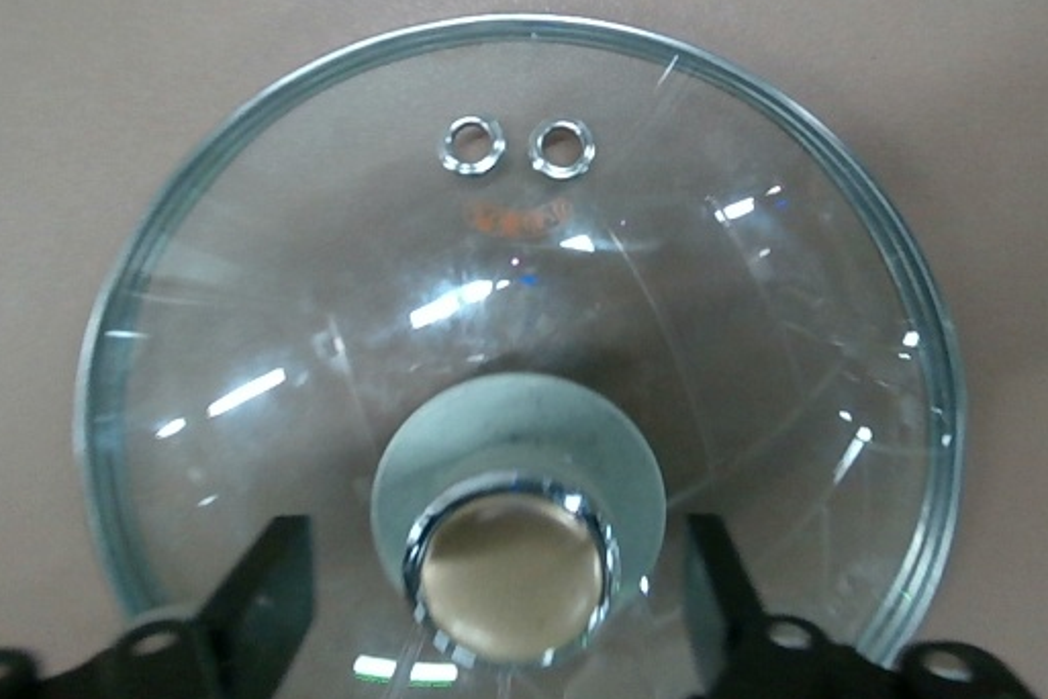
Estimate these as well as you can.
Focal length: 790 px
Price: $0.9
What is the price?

$0.9

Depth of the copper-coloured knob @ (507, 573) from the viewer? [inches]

I'd estimate 6 inches.

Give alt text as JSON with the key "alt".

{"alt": "A clear glass lid with a round knob on a plain brownish surface, seen between two dark gripper fingers."}

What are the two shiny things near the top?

Two small metal rings

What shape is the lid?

The lid is round.

